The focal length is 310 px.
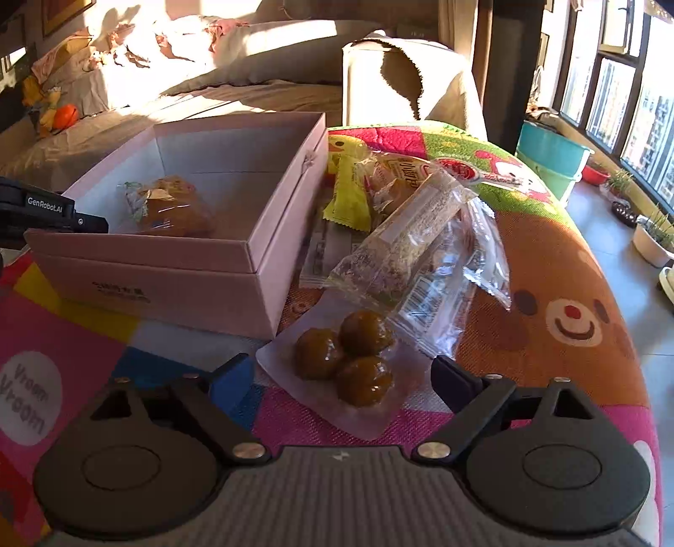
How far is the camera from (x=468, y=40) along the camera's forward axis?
65.2 centimetres

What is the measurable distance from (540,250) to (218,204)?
28.0 cm

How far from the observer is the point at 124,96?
3.624 ft

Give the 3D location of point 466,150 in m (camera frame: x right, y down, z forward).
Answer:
(0.164, -0.175, 0.361)

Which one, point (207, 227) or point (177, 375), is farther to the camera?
point (207, 227)

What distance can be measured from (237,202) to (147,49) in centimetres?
144.4

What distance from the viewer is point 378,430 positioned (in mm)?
137

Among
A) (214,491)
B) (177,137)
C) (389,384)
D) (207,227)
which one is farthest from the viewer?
(177,137)

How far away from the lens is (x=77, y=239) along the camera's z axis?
131 mm

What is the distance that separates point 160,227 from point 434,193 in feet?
0.669

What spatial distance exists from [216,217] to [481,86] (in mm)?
910

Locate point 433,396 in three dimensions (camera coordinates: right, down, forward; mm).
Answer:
(47, 57, 149)

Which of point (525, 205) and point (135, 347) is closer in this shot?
point (135, 347)

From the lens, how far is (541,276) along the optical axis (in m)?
0.205

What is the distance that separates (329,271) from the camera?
194mm

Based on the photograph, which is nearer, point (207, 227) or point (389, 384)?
point (389, 384)

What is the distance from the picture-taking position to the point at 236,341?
16.9 cm

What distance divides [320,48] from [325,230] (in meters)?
1.114

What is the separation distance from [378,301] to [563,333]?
0.420ft

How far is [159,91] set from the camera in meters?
1.086

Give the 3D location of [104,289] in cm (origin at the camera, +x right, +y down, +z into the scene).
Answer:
(-15.0, 0.3, 15.8)

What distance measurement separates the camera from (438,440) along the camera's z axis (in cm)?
6.0

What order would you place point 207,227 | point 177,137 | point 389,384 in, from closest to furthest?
point 389,384 < point 207,227 < point 177,137
